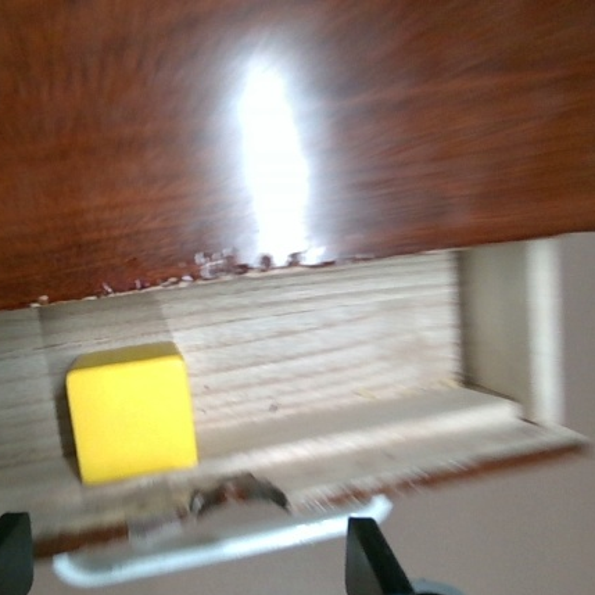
Can you tell whether the block is broader than 70 mm? Write 1 for yes and 0 for no.
0

